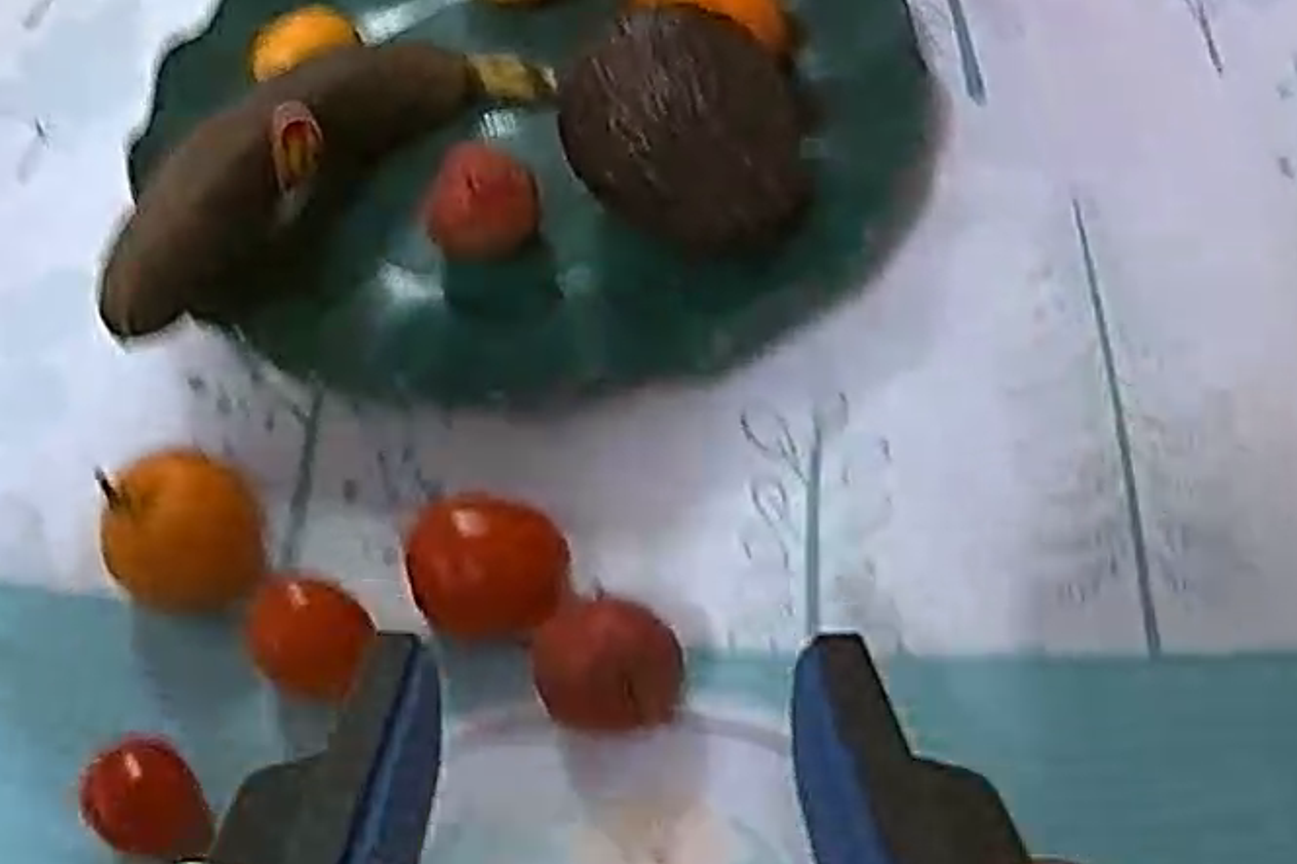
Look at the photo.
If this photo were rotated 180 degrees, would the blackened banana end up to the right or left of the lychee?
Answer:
right
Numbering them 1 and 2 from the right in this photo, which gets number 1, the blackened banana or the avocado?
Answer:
the avocado
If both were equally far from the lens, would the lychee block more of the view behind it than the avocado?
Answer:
no
